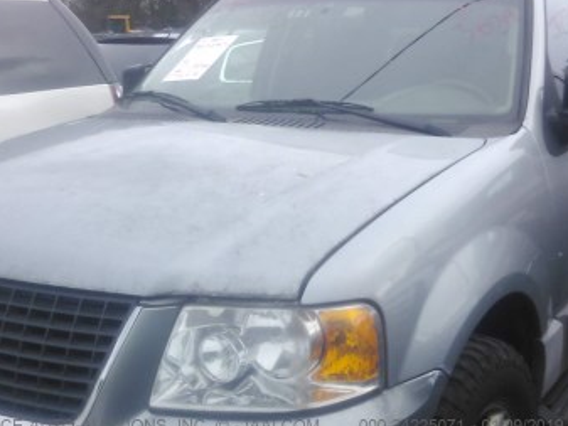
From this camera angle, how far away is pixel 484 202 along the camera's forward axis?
2417 millimetres

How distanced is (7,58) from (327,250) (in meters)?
3.12

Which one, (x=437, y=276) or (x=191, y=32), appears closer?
(x=437, y=276)

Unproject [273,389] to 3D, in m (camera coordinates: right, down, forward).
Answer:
(-0.02, 0.39, 1.91)

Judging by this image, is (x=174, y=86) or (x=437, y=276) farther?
(x=174, y=86)

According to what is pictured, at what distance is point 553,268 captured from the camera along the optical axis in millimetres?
2828

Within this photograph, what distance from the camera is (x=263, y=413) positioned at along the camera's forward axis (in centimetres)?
188

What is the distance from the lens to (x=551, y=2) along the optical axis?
133 inches

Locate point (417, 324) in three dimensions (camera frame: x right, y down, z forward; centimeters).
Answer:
(32, 26, 205)

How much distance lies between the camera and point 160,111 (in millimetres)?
3468

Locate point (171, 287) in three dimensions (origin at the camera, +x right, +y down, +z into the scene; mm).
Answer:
(-247, 163, 1939)

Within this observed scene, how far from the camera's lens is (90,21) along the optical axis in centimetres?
3222

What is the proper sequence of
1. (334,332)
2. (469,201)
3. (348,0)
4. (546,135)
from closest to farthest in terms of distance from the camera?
(334,332) < (469,201) < (546,135) < (348,0)

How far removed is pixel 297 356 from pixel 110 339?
0.42 meters

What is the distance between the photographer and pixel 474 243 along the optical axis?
232cm

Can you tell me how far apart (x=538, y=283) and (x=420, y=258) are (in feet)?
2.39

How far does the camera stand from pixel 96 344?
197 centimetres

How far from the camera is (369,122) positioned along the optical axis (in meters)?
3.00

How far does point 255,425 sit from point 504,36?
188cm

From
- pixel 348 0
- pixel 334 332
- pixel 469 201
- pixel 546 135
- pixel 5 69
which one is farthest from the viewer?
pixel 5 69

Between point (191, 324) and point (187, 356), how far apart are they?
0.07 m

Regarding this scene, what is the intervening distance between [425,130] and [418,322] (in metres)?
0.97
